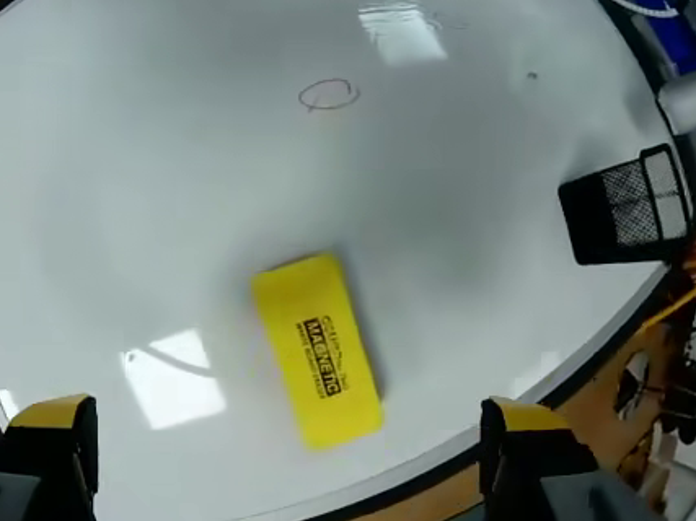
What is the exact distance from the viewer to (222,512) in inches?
7.41

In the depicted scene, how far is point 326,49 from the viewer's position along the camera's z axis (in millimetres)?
221

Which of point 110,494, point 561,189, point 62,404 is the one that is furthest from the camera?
point 561,189

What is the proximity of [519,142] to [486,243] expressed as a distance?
95mm

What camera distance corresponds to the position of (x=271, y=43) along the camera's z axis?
21.4 cm

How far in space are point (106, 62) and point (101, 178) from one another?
4.10 inches

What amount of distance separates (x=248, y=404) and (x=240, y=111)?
0.19 meters

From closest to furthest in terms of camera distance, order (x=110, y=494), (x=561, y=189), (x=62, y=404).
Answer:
(x=62, y=404)
(x=110, y=494)
(x=561, y=189)

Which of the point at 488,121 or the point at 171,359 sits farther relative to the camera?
the point at 488,121

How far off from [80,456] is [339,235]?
0.18 metres

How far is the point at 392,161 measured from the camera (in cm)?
22.4

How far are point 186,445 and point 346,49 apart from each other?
305 mm

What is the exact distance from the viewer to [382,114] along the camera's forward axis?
0.739ft

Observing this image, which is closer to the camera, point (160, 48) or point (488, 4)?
point (160, 48)

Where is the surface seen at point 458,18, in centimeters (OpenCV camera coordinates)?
(11.3, -21.8, 24.8)

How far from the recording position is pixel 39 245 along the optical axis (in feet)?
0.56

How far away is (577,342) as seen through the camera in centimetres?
25.0

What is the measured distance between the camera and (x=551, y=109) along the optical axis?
0.26 meters

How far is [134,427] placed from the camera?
0.592 ft

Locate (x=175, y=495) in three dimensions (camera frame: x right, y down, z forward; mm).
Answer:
(-116, 173, 182)

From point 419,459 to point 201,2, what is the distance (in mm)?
396

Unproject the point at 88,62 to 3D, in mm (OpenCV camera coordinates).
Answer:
(-202, -164, 184)

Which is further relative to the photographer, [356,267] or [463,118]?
[463,118]
